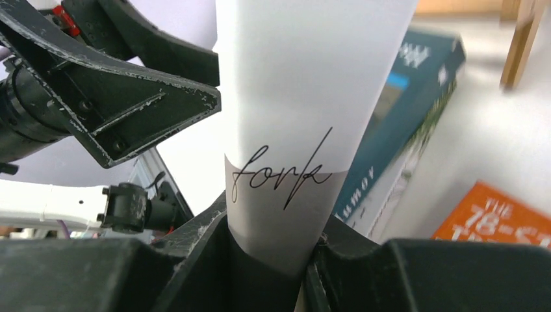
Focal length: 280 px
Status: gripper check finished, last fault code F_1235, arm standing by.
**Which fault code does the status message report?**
F_1235

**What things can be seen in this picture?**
A white and grey cup-like object held in a black gripper, a dark teal book-like object, an orange-red item with white markings, and part of a robot arm.

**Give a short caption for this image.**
Robot gripper holding a two-tone cup-like object

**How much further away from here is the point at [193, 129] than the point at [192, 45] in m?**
0.438 m.

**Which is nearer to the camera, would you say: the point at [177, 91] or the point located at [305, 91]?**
The point located at [305, 91].

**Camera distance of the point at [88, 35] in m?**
0.202 m.

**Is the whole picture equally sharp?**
No, the held object and gripper are fairly sharp, while the background on the right is blurry.

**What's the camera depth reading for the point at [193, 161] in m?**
0.633 m.

